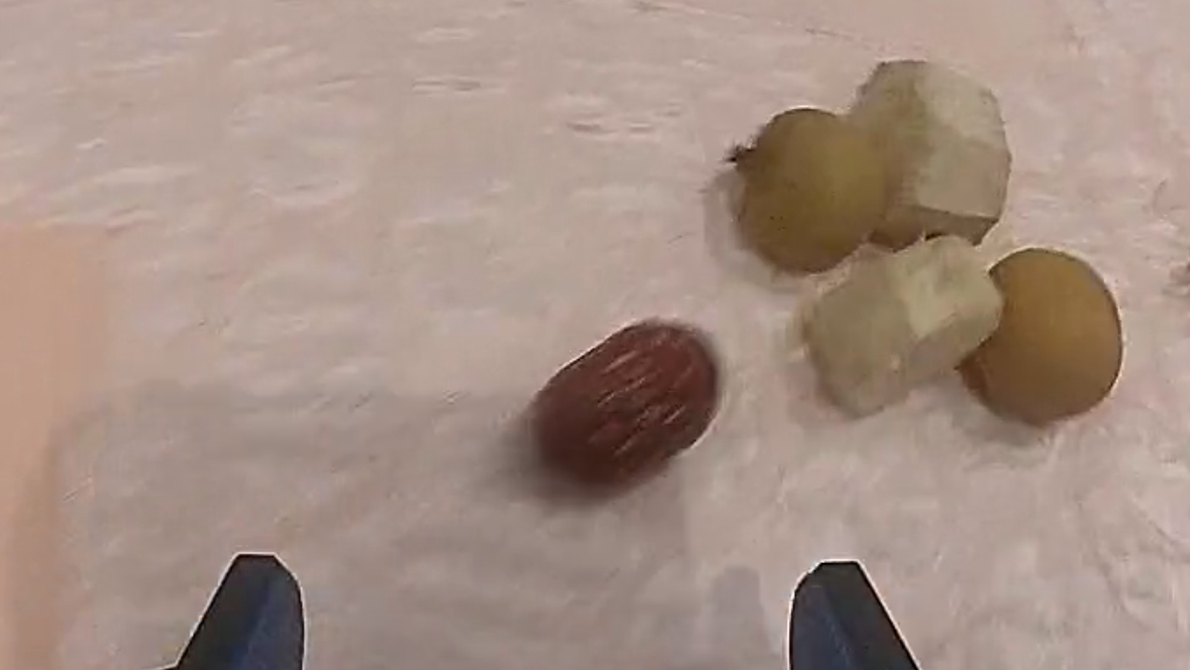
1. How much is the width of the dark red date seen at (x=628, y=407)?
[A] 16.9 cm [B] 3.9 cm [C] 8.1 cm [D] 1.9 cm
[D] 1.9 cm
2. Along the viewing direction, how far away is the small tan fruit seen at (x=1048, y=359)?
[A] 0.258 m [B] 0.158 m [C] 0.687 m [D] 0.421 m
[B] 0.158 m
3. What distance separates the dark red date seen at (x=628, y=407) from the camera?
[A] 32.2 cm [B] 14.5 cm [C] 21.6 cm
[B] 14.5 cm
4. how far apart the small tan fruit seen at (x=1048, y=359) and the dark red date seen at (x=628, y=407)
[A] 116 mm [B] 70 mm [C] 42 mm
[B] 70 mm
